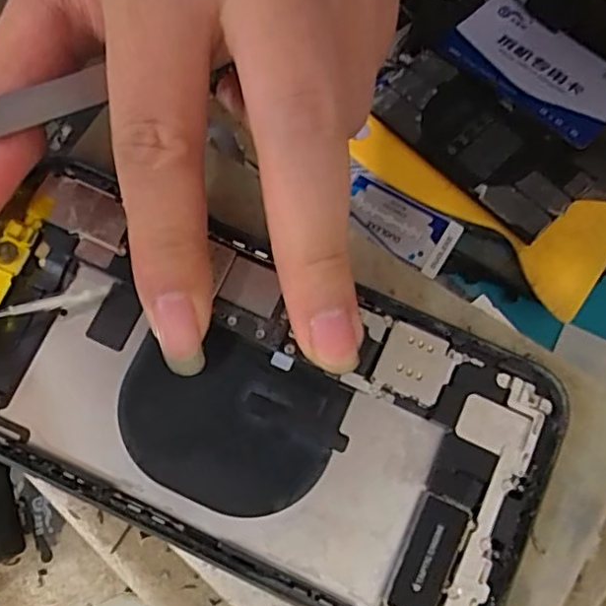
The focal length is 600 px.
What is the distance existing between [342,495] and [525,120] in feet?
0.683

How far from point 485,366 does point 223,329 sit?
2.59 inches

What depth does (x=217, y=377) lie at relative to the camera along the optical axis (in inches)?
5.82

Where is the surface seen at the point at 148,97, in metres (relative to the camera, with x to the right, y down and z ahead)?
(-0.034, -0.045, 0.130)

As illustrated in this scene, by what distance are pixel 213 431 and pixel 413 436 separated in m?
0.049

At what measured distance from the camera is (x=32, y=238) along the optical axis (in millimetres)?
151

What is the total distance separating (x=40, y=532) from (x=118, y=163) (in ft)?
0.635

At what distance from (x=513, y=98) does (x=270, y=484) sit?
22.1 cm

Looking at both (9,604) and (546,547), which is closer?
(546,547)

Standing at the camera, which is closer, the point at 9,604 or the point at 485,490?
the point at 485,490

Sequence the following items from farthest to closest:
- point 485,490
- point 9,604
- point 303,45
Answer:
point 9,604 → point 485,490 → point 303,45

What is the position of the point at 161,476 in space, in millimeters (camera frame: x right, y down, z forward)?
(-34, 42, 142)

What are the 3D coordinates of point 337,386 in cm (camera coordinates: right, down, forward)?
(0.9, 2.1, 14.9)

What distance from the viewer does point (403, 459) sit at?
0.479 ft

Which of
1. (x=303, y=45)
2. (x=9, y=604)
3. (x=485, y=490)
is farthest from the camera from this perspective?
(x=9, y=604)

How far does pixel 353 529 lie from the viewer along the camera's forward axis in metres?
0.142

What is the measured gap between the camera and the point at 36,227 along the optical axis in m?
0.151

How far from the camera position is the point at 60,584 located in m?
0.255

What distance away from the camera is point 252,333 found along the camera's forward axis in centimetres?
14.8

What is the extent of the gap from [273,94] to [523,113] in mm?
195

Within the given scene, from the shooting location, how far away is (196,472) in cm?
14.3

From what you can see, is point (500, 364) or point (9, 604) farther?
point (9, 604)

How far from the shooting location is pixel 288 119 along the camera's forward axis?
12.1 centimetres
